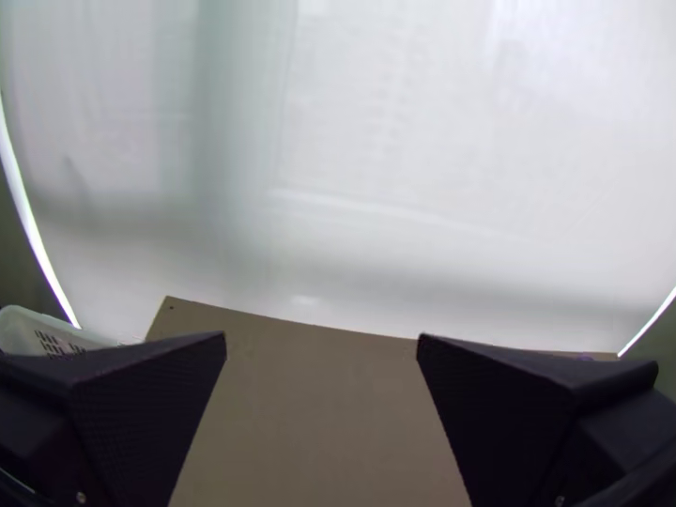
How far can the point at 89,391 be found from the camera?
0.134 ft

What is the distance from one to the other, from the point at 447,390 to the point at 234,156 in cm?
44.7

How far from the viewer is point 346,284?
61.8 centimetres

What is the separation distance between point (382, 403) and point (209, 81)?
56.2 centimetres

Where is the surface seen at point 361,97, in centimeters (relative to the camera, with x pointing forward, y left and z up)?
(39.4, -3.4, 20.7)

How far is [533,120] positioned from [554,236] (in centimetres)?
24.6

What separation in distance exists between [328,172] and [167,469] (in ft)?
1.461

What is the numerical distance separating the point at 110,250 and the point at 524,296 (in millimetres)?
909

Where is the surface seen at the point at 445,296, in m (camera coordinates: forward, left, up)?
(0.636, -0.221, -0.087)

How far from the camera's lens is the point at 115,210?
19.84 inches

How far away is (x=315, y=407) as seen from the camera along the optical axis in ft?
1.561

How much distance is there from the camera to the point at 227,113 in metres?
0.405

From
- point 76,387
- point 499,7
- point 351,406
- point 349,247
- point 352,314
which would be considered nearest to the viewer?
point 76,387

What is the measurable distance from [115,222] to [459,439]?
655mm

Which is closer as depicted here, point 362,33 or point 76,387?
point 76,387

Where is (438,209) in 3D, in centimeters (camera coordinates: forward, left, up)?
(50.5, -16.4, 7.1)

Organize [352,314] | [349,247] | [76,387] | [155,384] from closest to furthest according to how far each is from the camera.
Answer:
[76,387], [155,384], [349,247], [352,314]

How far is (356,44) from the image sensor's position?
0.346 m

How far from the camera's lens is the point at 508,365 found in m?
0.062

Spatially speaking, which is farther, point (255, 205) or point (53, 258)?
point (53, 258)

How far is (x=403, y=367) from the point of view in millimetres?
563

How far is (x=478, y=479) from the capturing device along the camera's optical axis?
0.066 meters
